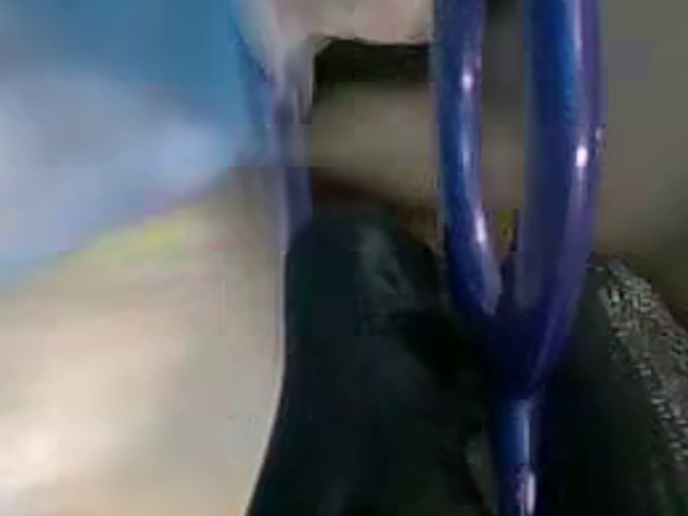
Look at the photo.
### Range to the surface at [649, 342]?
2.9 inches

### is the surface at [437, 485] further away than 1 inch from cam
Yes

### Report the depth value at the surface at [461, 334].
2.9 inches

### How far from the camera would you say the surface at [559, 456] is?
2.6 inches

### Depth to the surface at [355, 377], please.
2.7 inches

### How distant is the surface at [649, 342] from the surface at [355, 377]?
0.8 inches

